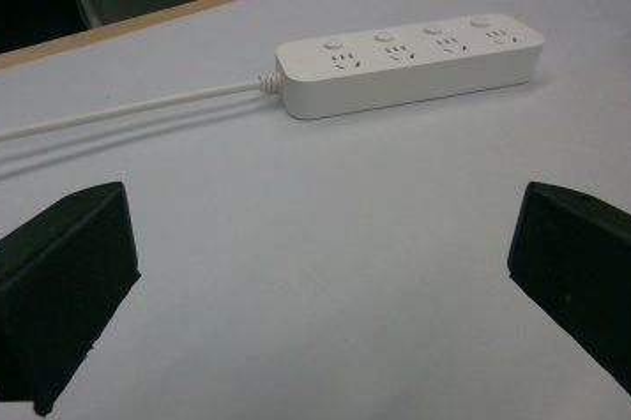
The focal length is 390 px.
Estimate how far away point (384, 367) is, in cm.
15.7
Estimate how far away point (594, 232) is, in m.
0.070
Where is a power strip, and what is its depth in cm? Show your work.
Position in the image: (407, 60)
Opposite edges: (280, 83), (544, 43)
Size in pixels = sqrt((544 - 280)^2 + (83 - 43)^2) = 267 px
Real size: about 20.1 cm
Distance = focal length * real size / size in pixels = 390 * 20.1 / 267 = 29.4 cm
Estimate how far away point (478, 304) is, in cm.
17.5
